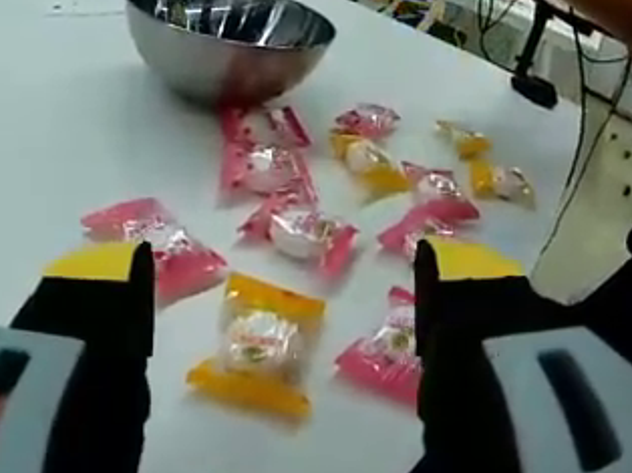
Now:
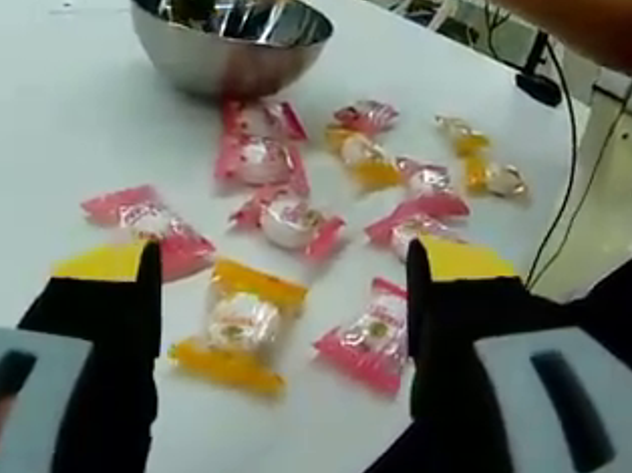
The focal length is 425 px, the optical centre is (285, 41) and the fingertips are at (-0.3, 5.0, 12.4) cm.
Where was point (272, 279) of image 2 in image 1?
[287, 293]
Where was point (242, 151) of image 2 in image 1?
[248, 159]
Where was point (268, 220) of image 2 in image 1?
[278, 231]
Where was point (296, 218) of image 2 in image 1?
[309, 228]
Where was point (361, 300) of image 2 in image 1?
[379, 312]
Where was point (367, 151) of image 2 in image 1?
[372, 156]
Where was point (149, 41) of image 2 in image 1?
[146, 43]
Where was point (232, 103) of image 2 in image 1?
[234, 109]
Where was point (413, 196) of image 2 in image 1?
[422, 201]
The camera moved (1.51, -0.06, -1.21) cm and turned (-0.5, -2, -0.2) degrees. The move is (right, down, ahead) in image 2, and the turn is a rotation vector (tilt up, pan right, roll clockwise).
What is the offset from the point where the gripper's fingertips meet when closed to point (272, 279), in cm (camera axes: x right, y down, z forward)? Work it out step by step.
Match in image 1: (287, 293)
Lens distortion: too large to triangulate
Depth by eye: about 20.4 cm
Right of the camera: about -0.7 cm
Down from the camera: about 12.8 cm
Offset = (right, down, depth) - fingertips = (-0.7, 12.8, 20.4) - (-0.3, 5.0, 12.4) = (-0.4, 7.8, 8.0) cm
Would closing now pinch that exact spot? no
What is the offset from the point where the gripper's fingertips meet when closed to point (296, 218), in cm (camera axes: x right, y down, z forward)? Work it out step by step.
Match in image 1: (309, 228)
Lens distortion: noticeable, but triangulation still works here
With the camera's turn undone = (309, 228) rotated by (0.5, 2, 0.2) degrees = (323, 224)
Shift in x = 323 - 296 = 27 px
Pixels from centre = 323 - 285 = 38 px
Depth = (focal length * move right - pixels from centre * move ahead) / shift = (425 * 1.51 - 38 * (-1.21)) / 27 = (641.75 - (-45.98)) / 27 = 687.73 / 27 = 25.5 cm
Right of the camera: about 0.7 cm
Down from the camera: about 11.3 cm
Offset = (right, down, depth) - fingertips = (0.7, 11.3, 25.5) - (-0.3, 5.0, 12.4) = (1.0, 6.3, 13.1) cm
Would closing now pinch that exact spot? no
